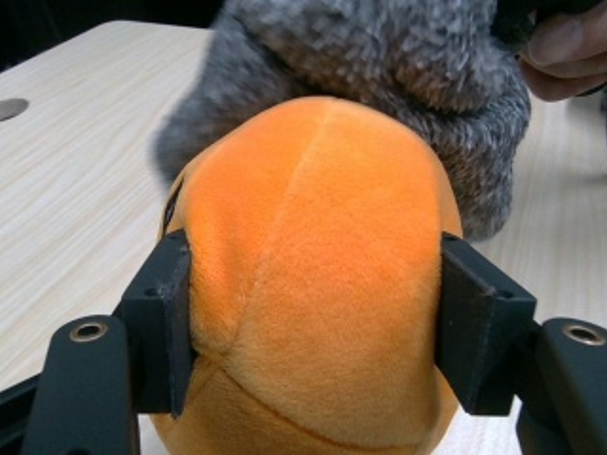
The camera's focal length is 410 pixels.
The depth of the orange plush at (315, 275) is 3.0 inches.
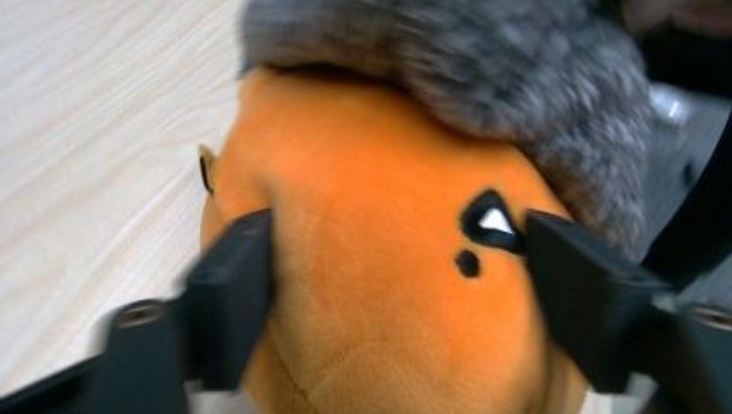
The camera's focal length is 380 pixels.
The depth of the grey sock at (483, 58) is 3.6 inches.
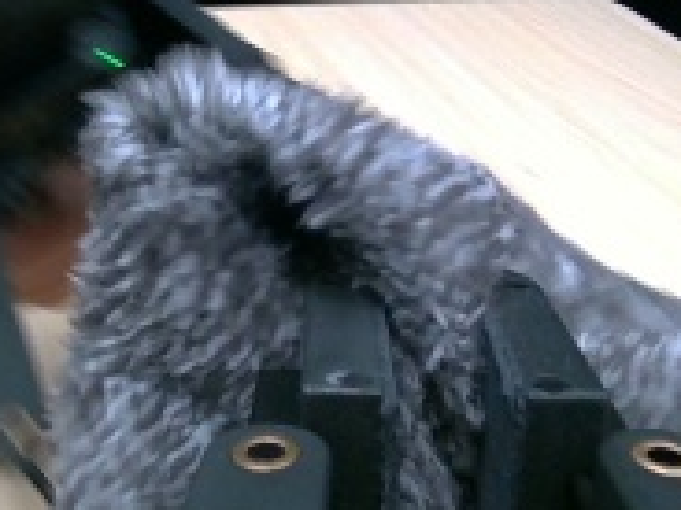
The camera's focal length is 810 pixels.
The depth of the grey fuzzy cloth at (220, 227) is 3.4 inches.
